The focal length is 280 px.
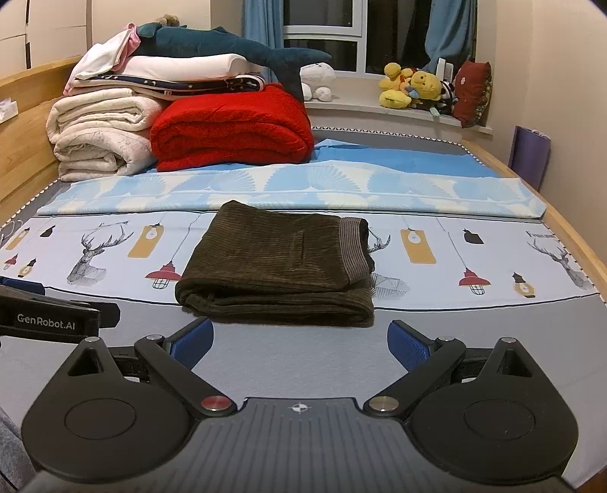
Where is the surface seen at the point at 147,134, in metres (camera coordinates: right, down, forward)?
(-0.593, -0.464, 0.899)

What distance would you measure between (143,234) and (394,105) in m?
1.260

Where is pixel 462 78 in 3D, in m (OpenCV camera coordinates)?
(0.885, -0.975, 1.147)

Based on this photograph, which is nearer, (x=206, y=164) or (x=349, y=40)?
(x=206, y=164)

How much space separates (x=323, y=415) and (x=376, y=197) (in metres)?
0.758

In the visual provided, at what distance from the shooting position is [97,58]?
70.9 cm

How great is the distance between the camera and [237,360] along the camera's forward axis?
1.235ft

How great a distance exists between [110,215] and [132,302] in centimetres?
41.0

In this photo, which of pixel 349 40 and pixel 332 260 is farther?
pixel 349 40

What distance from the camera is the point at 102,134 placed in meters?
0.805

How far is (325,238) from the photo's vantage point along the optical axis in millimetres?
496

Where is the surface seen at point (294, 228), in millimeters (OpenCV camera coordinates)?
(-13, -52, 539)

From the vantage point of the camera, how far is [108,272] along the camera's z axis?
514 mm

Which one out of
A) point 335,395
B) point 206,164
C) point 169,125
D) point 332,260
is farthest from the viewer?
point 206,164

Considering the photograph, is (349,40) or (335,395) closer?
(335,395)

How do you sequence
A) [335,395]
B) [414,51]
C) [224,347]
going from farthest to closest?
[414,51]
[224,347]
[335,395]

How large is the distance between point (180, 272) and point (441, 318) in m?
0.492

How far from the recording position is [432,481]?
0.033 meters

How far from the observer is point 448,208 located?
716mm

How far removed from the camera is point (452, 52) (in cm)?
133.0

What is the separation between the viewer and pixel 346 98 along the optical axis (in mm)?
1369

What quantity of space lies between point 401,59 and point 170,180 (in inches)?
77.78

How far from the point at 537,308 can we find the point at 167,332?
0.702m
